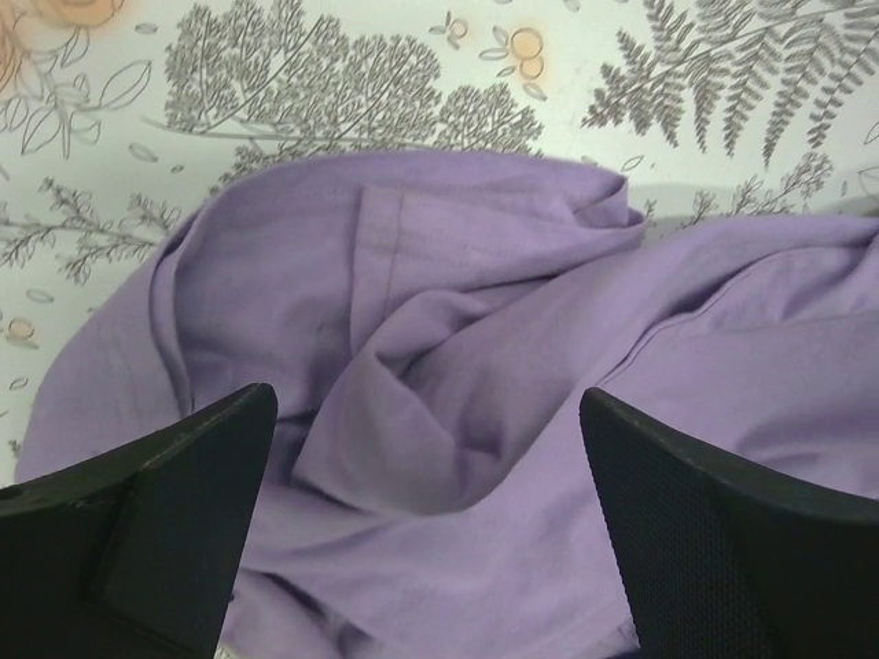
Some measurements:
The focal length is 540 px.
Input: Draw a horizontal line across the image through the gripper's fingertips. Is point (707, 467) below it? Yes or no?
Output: Yes.
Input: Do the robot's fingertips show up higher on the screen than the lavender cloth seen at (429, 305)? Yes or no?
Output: No.
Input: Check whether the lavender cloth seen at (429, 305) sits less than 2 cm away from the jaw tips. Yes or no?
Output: No.
